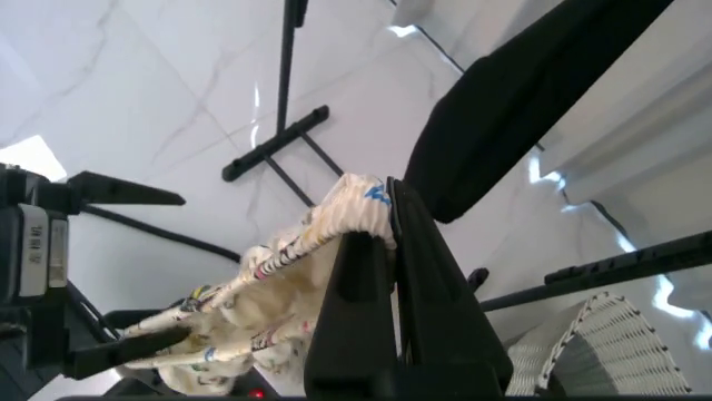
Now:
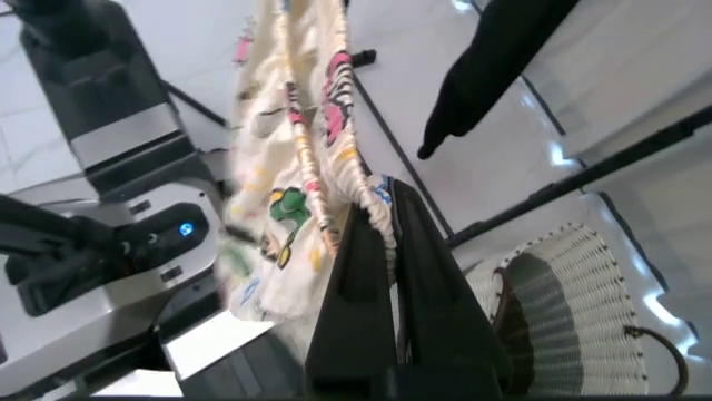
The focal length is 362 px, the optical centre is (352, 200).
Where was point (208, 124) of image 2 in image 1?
[160, 246]
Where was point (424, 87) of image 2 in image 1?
[386, 133]
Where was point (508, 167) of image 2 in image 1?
[493, 198]
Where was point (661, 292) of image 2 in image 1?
[670, 287]
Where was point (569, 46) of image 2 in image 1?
hidden
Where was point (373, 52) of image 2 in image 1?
[324, 110]
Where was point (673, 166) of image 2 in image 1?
[660, 169]
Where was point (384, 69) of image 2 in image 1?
[339, 124]
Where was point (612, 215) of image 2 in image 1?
[604, 219]
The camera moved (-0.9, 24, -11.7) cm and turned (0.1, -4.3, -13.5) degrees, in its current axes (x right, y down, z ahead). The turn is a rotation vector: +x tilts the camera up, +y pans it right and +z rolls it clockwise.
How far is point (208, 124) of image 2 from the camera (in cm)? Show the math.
In image 1: (160, 246)
Lens distortion: small
Without the rotation = (160, 246) rotated by (-0.1, 4.3, 13.5) degrees = (188, 204)
Shift in y = 204 - 124 = 80 px
Pixels from centre = 204 - 200 = 4 px
Depth = (focal length * move down - pixels from centre * move ahead) / shift = (362 * 24 - 4 * (-11.7)) / 80 = (8688 - (-46.8)) / 80 = 8734.8 / 80 = 109.2 cm
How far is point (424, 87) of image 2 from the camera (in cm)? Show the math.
In image 1: (386, 133)
Lens distortion: small
Without the rotation = (386, 133) rotated by (-0.1, 4.3, 13.5) degrees = (428, 146)
Shift in y = 146 - 87 = 59 px
Pixels from centre = 146 - 200 = -54 px
Depth = (focal length * move down - pixels from centre * move ahead) / shift = (362 * 24 - (-54) * (-11.7)) / 59 = (8688 - 631.8) / 59 = 8056.2 / 59 = 136.5 cm
